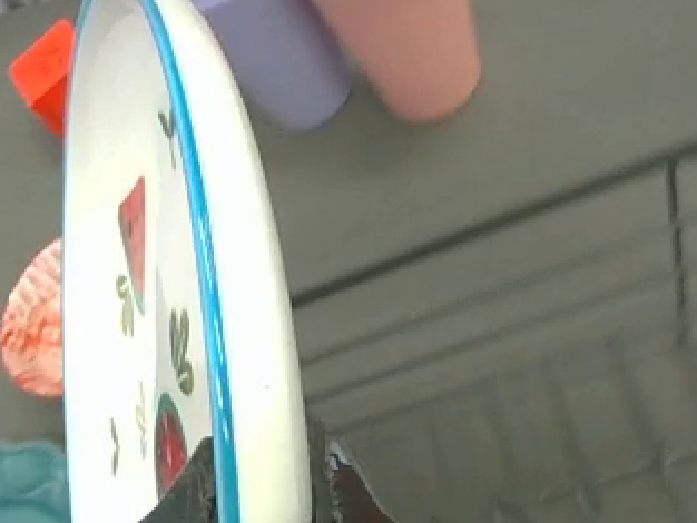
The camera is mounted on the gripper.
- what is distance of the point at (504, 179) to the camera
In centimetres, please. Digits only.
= 50.8
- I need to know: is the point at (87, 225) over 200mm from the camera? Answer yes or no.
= Yes.
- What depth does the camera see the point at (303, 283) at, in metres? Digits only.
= 0.523
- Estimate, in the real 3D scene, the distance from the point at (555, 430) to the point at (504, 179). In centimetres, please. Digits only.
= 15.5
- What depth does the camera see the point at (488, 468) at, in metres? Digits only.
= 0.422
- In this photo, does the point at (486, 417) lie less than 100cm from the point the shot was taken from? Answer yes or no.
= Yes.
